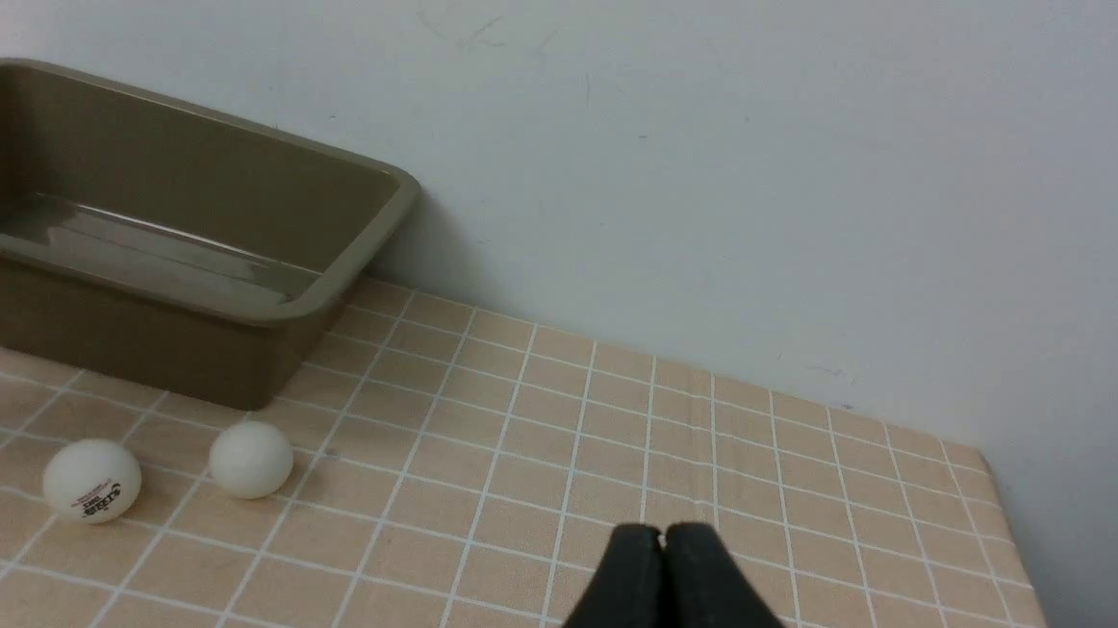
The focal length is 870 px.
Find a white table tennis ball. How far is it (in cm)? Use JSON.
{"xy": [91, 474], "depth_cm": 40.3}
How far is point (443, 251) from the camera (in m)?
0.660
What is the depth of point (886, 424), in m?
0.701
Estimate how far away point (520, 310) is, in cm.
68.1
